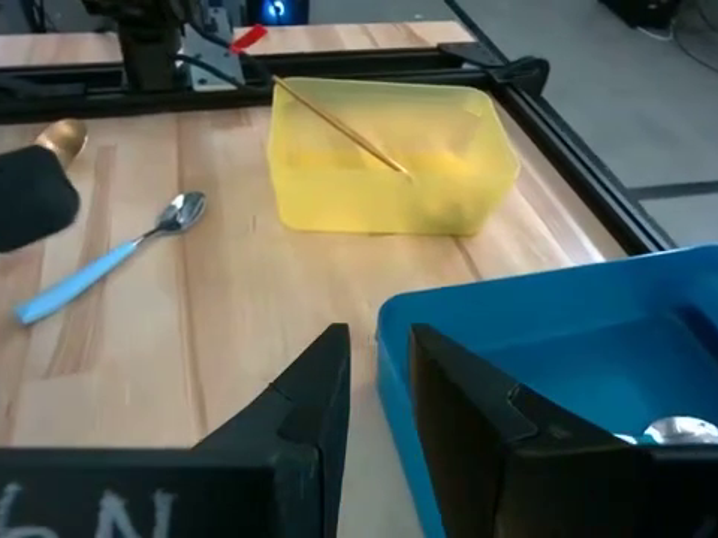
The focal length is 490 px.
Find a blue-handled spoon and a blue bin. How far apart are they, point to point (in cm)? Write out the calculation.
Blue-handled spoon: at (184, 209), depth: about 38.2 cm
Blue bin: at (649, 336), depth: about 34.3 cm
Gap in the image plane: about 35.5 cm
Depth gap = 38.2 - 34.3 = 3.9 cm
Straight-line distance = sqrt(gap in the image plane^2 + depth gap^2) = sqrt(35.5^2 + 3.9^2) = 35.7 cm
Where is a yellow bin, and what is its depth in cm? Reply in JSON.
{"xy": [433, 127], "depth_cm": 45.9}
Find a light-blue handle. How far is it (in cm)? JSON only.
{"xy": [68, 289], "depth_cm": 32.7}
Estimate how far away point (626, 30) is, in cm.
285.5
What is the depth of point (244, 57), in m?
0.500
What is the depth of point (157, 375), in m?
0.297
